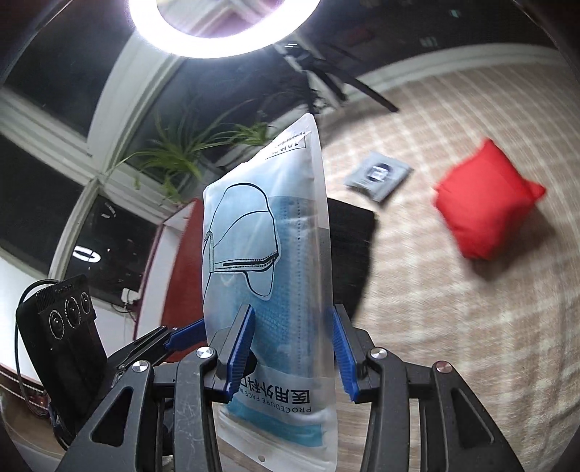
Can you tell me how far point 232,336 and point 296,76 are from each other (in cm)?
52.8

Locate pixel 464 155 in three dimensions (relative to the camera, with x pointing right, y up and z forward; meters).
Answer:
(0.228, 0.126, 0.206)

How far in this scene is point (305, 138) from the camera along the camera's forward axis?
119mm

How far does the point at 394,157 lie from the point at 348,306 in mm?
219

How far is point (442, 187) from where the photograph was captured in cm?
19.1

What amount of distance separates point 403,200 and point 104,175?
0.897 m

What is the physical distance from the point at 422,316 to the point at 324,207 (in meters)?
0.160

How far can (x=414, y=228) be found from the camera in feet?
0.747

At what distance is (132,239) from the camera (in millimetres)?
705

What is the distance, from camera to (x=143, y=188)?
2.246ft

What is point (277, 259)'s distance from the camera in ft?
0.392

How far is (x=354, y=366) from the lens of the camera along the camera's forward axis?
7.1cm

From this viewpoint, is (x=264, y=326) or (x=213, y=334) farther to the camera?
(x=213, y=334)

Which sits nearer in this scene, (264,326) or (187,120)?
(264,326)

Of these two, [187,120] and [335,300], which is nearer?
[335,300]

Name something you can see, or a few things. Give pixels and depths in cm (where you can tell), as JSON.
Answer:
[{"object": "small grey sachet", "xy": [378, 174], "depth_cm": 27.8}, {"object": "ring light", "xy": [221, 29]}, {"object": "red pouch", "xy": [485, 206]}]

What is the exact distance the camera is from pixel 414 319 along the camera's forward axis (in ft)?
0.637

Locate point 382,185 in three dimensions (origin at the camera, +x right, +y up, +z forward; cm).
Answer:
(12.0, 8.8, 26.6)
